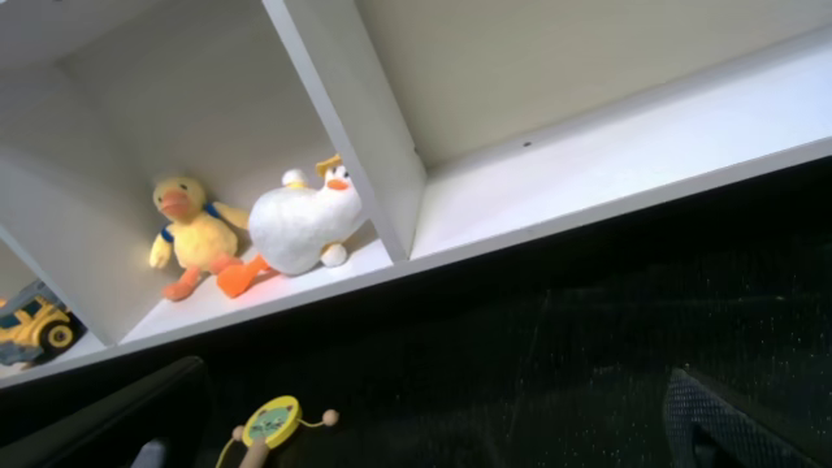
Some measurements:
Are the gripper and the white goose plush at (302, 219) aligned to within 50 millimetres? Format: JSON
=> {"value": false}
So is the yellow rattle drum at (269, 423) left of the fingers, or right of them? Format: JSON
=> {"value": "left"}
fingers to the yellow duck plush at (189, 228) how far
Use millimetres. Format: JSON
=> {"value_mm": 426}
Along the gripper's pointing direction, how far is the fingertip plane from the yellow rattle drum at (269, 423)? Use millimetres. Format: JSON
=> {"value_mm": 159}
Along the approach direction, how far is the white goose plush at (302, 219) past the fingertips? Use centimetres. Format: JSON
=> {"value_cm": 23.9}
